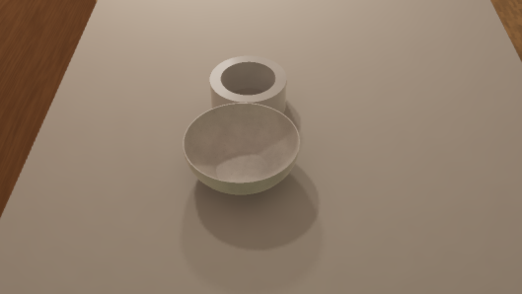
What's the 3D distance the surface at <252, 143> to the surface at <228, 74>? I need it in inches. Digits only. 5
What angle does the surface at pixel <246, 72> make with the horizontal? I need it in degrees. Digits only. 90
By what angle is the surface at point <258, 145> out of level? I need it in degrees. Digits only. 33
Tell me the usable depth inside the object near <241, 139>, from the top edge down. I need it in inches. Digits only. 2
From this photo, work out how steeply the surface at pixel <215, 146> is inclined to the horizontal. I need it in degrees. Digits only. 37
